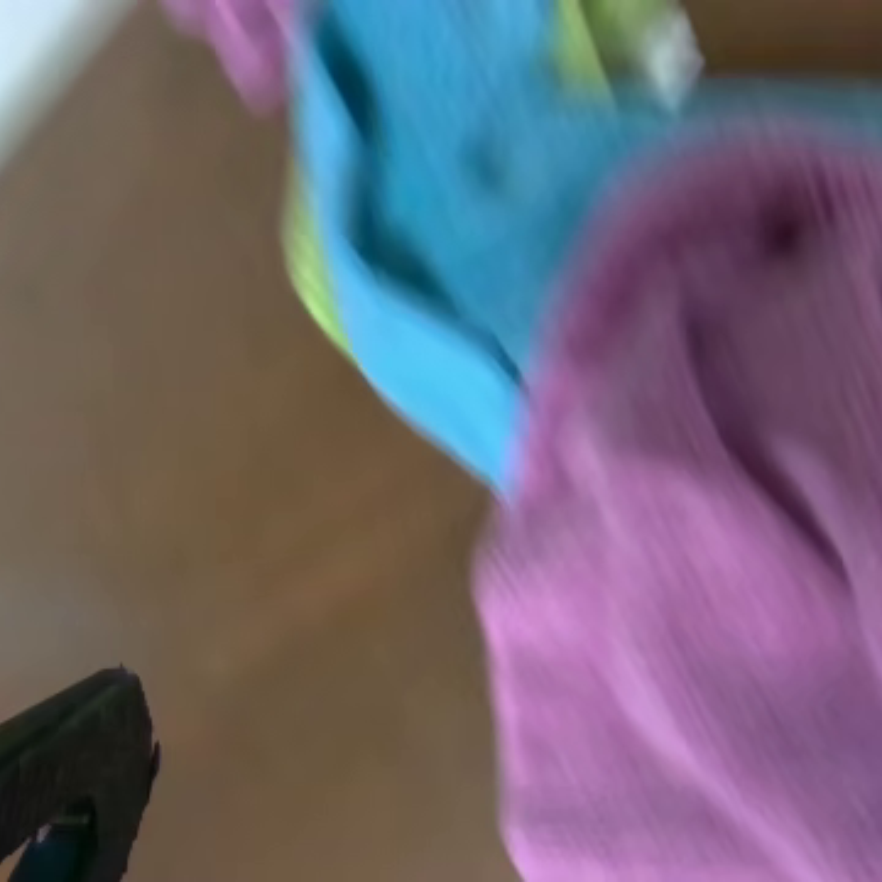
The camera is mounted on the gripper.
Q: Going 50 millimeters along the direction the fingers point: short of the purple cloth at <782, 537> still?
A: Yep.
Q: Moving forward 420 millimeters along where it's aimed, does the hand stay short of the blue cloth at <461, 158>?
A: Nope.
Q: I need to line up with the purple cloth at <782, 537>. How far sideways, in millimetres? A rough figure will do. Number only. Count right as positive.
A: 56
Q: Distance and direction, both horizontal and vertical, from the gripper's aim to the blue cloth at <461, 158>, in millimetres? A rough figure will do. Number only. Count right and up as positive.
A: (-18, 49)
